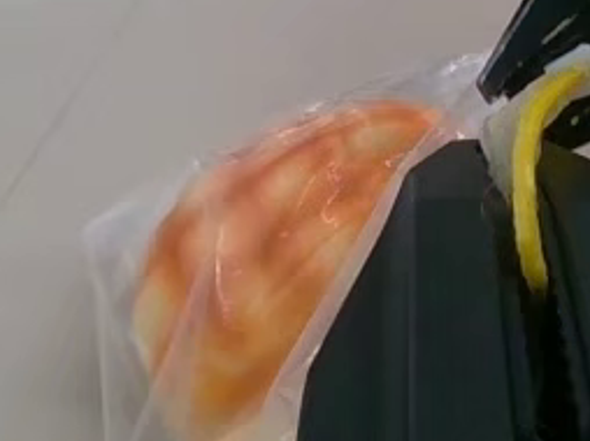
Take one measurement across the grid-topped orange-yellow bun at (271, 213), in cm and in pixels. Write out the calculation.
Actual size ~ 7.1 cm
Edges: (158, 395), (338, 108)
Size in pixels = sqrt((338 - 158)**2 + (395 - 108)**2) = 339 px
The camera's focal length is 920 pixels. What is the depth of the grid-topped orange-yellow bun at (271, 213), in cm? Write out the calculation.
Distance from the camera = focal length * actual size / size in pixels = 920 * 7.1 / 339 = 19.3 cm
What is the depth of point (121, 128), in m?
0.29
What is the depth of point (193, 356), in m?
0.18
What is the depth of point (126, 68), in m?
0.31
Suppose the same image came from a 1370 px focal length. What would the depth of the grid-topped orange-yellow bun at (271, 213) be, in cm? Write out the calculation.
Distance from the camera = focal length * actual size / size in pixels = 1370 * 7.1 / 339 = 28.7 cm
